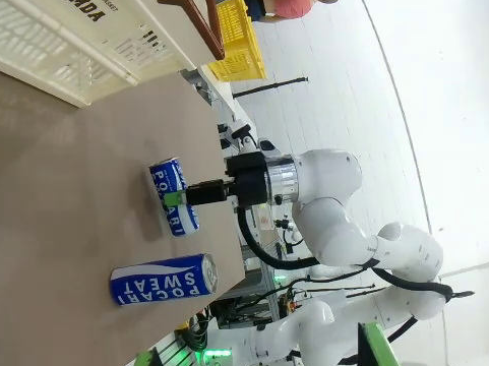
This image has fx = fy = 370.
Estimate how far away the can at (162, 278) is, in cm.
45.3
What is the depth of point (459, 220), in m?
3.872
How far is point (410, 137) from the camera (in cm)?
396.0
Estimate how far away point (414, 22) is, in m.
3.764
